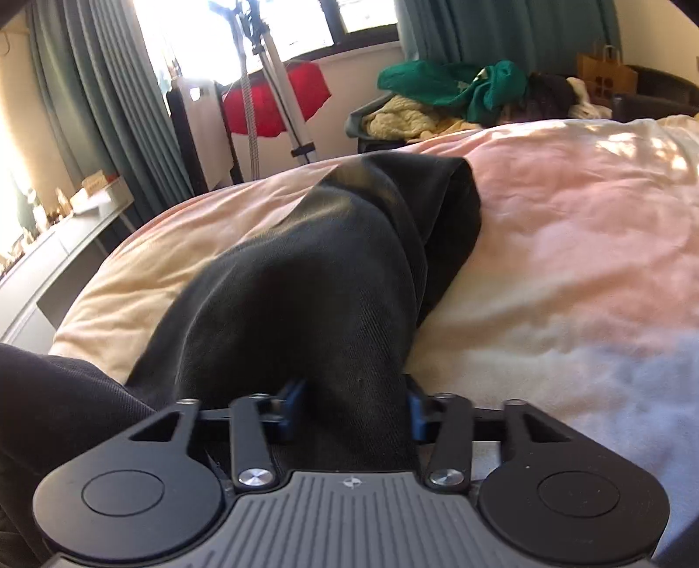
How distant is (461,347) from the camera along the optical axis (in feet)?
0.55

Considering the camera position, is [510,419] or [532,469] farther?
[510,419]

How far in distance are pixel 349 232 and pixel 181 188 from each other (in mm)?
1571

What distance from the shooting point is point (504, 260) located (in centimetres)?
21.0

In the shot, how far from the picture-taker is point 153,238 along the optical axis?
34.8 cm

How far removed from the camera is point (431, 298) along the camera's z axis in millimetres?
194

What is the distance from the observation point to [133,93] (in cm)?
104.0

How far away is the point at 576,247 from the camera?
0.20m

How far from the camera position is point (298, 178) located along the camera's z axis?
14.75 inches

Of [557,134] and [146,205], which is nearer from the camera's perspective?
[557,134]

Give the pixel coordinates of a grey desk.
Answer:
(53,262)

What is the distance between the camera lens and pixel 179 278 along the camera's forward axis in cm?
29.1

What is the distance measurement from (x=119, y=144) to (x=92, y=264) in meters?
0.66

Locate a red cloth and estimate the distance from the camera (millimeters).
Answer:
(309, 89), 948 millimeters

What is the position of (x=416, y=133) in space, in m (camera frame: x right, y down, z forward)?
(0.223, -0.605, 1.023)

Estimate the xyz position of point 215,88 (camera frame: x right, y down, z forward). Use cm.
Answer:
(-45.5, -71.8, 83.7)

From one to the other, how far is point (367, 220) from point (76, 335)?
0.33 m

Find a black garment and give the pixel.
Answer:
[315, 271]

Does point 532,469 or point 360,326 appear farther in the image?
point 360,326

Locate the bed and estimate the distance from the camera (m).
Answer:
[568, 227], 0.218 m

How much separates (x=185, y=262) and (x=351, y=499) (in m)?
0.32

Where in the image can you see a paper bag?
(605, 72)
